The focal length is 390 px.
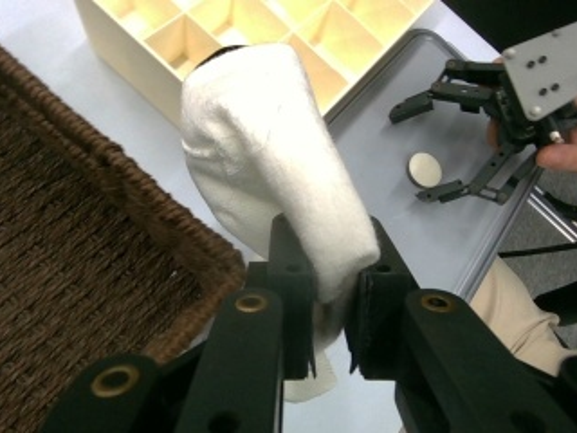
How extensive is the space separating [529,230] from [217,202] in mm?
1425

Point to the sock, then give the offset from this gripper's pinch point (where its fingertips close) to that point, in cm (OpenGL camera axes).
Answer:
[282, 170], offset (-1.1, 1.6, 2.8)

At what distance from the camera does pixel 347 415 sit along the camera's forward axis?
28.8 cm

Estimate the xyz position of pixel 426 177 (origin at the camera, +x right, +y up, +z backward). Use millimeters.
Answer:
(129, 36, -367)

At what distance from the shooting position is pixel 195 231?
0.17m

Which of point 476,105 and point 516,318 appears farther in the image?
point 516,318

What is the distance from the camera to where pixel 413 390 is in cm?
7.2

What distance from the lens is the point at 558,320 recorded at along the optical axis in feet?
1.65

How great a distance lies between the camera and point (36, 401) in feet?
0.76

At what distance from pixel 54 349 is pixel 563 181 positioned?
1608 mm

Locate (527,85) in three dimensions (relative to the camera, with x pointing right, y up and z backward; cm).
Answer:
(16.1, 8.8, -26.3)

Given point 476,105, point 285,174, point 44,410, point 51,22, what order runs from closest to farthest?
1. point 285,174
2. point 44,410
3. point 51,22
4. point 476,105

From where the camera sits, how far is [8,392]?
9.01 inches

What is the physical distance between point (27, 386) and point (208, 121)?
236 millimetres

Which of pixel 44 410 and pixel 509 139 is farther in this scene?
pixel 509 139

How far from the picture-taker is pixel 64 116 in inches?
6.64

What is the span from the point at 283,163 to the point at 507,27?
513 mm

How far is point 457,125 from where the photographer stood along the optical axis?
0.40m
